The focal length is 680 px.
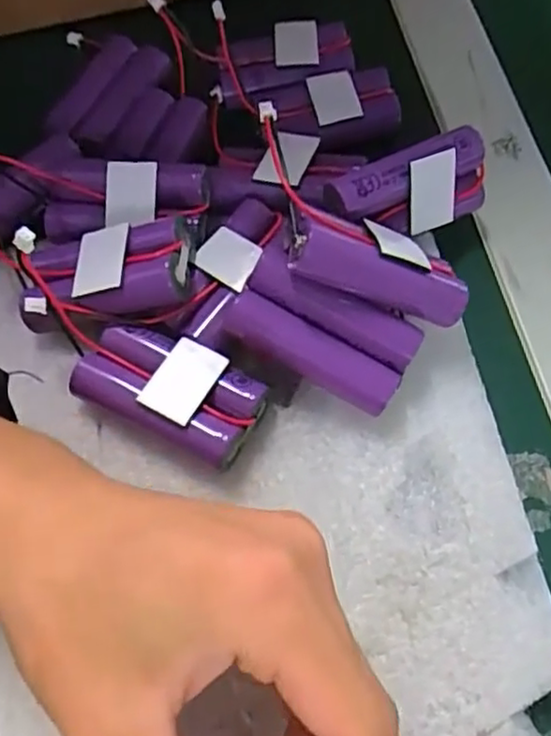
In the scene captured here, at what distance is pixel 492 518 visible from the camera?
0.760 ft

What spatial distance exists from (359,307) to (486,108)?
0.531ft

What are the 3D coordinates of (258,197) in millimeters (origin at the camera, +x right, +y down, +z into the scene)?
(-7, -71, 287)

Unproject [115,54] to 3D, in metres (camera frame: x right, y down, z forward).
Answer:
(-0.080, -0.157, 0.350)

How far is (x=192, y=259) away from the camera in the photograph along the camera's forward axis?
0.268 metres

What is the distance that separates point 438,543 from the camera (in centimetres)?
22.9

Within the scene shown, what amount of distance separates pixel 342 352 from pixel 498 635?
0.109 metres

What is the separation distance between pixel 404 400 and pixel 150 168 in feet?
0.456

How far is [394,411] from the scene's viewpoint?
0.251 meters

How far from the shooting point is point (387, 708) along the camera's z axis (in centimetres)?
14.7

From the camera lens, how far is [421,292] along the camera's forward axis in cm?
24.1

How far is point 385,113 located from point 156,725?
276mm

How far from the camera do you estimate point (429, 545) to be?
0.229m

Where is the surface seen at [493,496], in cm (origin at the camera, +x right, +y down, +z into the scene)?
(7.7, 4.6, 23.5)

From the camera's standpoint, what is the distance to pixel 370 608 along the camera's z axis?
0.222 m

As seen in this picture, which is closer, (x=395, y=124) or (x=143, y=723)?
(x=143, y=723)

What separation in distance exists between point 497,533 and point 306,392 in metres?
0.086

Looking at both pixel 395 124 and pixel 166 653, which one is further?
pixel 395 124

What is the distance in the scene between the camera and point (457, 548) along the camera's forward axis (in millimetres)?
227

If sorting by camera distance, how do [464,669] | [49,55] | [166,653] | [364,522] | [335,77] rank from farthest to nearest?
1. [49,55]
2. [335,77]
3. [364,522]
4. [464,669]
5. [166,653]

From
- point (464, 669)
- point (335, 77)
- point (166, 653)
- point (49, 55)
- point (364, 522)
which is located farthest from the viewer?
point (49, 55)

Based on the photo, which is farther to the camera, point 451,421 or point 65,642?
point 451,421

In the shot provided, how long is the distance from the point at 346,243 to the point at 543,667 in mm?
152
